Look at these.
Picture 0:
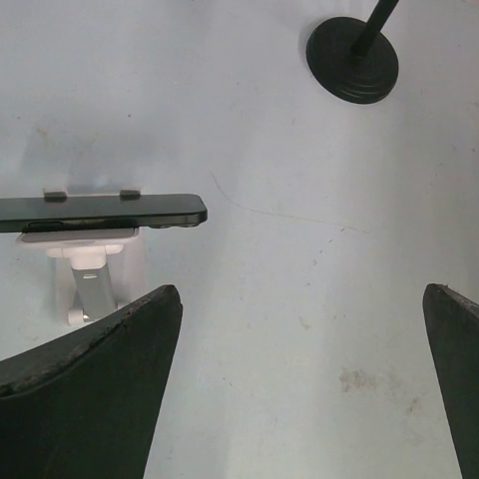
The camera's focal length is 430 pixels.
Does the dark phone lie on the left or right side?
left
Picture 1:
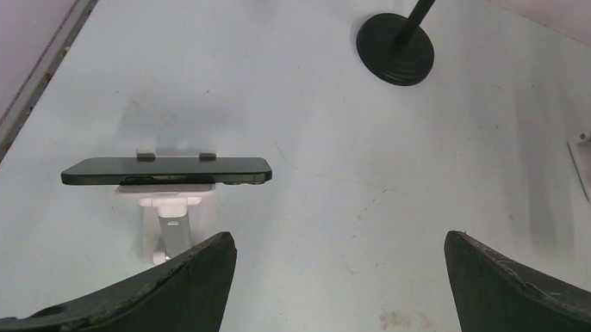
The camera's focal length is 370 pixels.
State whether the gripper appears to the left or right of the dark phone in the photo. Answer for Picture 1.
right
